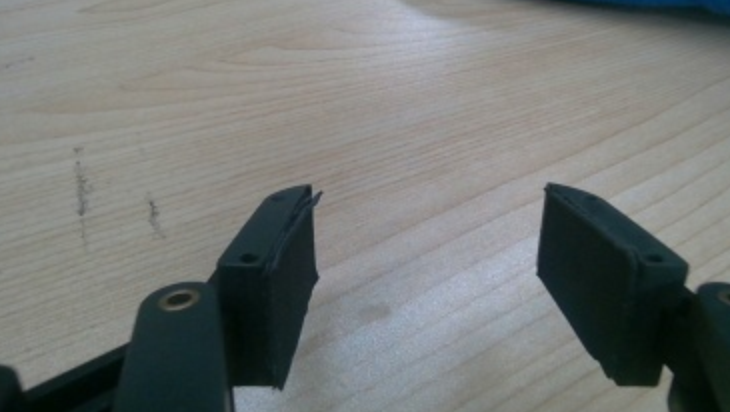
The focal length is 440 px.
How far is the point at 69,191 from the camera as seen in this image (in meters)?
0.149

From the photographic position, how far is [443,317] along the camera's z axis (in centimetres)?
13.1

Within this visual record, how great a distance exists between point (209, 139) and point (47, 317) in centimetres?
7.4

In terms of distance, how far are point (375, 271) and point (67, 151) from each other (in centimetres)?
11.8

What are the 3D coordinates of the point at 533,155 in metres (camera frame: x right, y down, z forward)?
(0.064, -0.020, 0.163)

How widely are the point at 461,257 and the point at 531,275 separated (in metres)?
0.023

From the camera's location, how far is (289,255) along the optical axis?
82 millimetres

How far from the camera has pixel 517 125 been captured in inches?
6.72

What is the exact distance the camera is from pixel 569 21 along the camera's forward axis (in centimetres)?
20.6

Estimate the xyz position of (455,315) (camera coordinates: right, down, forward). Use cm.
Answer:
(2.7, 3.3, 13.2)

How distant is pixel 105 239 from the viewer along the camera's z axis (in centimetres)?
14.1

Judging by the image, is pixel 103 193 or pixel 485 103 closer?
pixel 103 193

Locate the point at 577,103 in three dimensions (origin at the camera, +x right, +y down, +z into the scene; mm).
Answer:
(89, -44, 178)

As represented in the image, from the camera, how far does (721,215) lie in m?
0.152

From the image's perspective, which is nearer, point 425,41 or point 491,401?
point 491,401

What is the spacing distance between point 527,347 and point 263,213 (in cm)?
8.8

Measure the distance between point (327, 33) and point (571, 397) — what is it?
16.9 centimetres

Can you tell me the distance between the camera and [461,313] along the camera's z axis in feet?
0.433

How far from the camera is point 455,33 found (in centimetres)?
19.8

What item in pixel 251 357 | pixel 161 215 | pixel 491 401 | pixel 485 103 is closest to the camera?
pixel 251 357

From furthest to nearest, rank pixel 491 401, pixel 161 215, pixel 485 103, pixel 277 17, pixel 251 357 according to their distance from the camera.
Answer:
pixel 277 17, pixel 485 103, pixel 161 215, pixel 491 401, pixel 251 357

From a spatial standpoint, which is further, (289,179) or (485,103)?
(485,103)

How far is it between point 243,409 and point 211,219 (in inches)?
2.36
